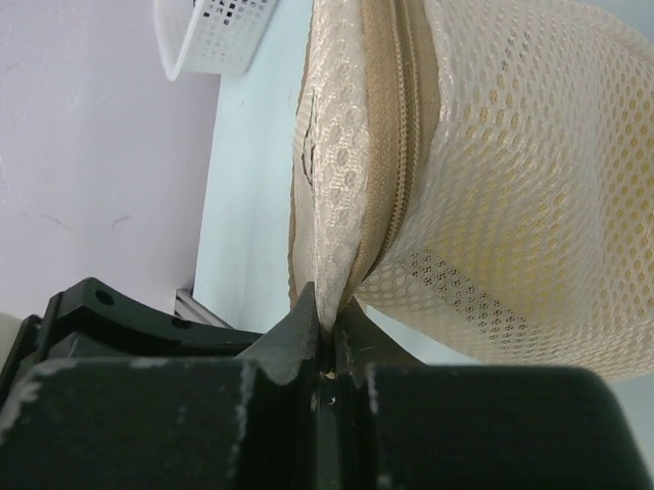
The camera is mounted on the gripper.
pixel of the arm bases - not visible
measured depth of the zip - 0.093 m
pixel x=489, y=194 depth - 0.114 m
